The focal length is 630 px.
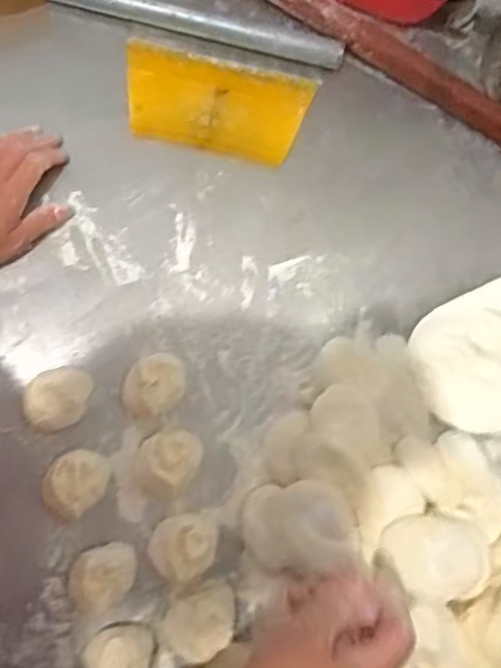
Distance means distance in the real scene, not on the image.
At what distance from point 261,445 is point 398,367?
0.463 ft

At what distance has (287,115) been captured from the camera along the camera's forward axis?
60.2cm

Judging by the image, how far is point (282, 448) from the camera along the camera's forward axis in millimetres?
574

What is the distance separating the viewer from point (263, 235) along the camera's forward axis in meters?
0.587

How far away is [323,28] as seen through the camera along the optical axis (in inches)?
24.07

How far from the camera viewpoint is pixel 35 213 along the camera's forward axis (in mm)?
521

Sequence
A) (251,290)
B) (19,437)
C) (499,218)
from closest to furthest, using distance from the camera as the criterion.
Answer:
(19,437) → (251,290) → (499,218)

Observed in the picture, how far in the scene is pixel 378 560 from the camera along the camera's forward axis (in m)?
0.512

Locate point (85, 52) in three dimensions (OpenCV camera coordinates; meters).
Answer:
(-0.165, -0.283, 0.585)

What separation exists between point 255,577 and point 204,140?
380 millimetres

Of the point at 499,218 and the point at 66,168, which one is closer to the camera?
the point at 66,168

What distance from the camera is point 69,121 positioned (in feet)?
1.908

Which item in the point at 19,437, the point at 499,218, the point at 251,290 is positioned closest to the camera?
the point at 19,437

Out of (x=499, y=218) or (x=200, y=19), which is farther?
(x=499, y=218)

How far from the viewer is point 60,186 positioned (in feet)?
1.833

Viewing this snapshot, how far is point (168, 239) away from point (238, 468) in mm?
207

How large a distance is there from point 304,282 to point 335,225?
65 mm

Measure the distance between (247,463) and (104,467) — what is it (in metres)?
0.122

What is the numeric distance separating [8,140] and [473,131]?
456 millimetres

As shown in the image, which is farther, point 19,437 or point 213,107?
point 213,107

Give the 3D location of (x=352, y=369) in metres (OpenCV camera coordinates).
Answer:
(0.084, 0.026, 0.590)

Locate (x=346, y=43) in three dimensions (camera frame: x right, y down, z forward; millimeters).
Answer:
(93, -288, 611)

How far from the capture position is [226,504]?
56.0 centimetres
